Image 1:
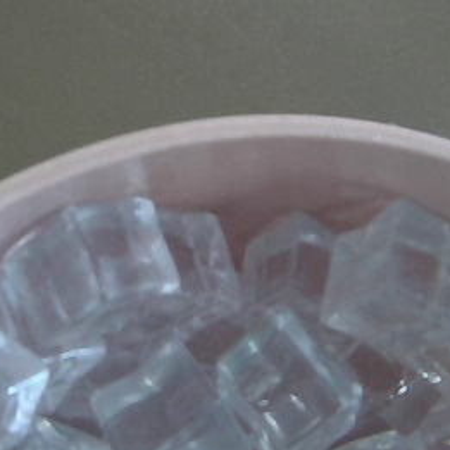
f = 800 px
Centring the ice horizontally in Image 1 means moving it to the left.
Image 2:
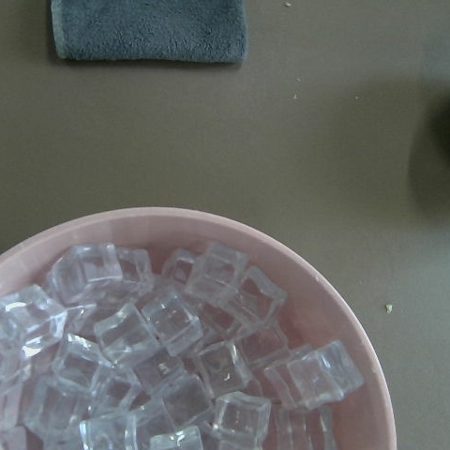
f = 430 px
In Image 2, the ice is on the left.
